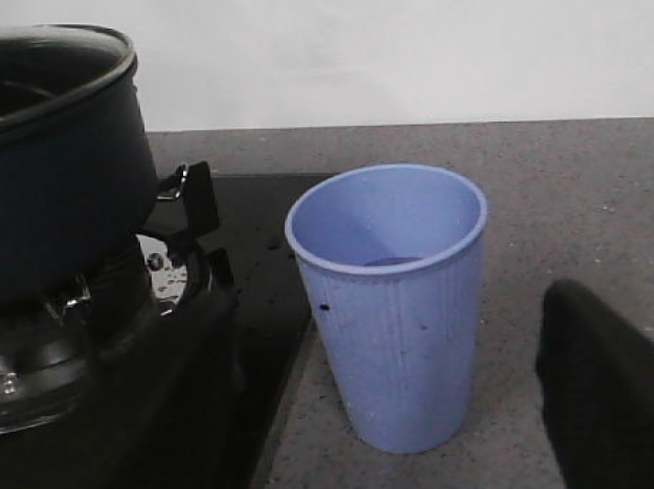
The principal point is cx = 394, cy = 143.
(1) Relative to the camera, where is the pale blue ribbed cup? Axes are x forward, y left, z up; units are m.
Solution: (0.332, 0.005, -0.045)
